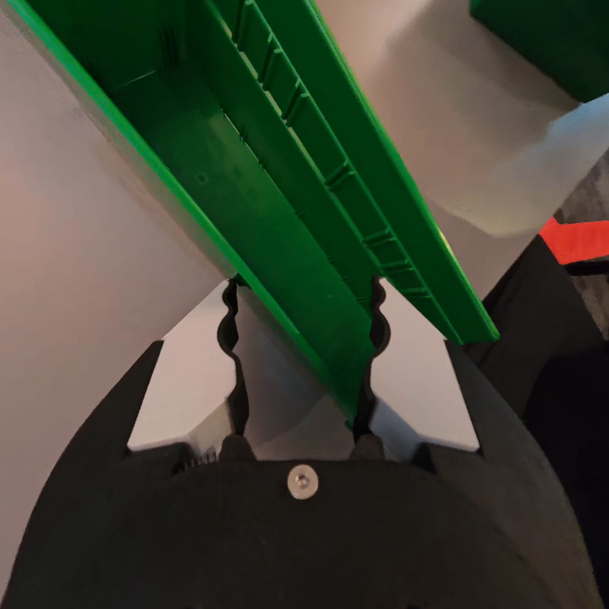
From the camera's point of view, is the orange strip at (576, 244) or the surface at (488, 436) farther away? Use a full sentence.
Between the orange strip at (576, 244) and the surface at (488, 436), the one that lies farther from the camera is the orange strip at (576, 244).
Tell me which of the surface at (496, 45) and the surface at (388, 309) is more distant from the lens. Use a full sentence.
Comparing the surface at (496, 45) with the surface at (388, 309), the object at greater depth is the surface at (496, 45).
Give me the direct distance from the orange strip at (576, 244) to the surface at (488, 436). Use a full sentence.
The surface at (488, 436) lies at a distance from the orange strip at (576, 244) of about 198.7 cm.
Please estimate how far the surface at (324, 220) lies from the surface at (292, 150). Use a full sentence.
The vector from the surface at (324, 220) to the surface at (292, 150) has a length of 5.0 cm.
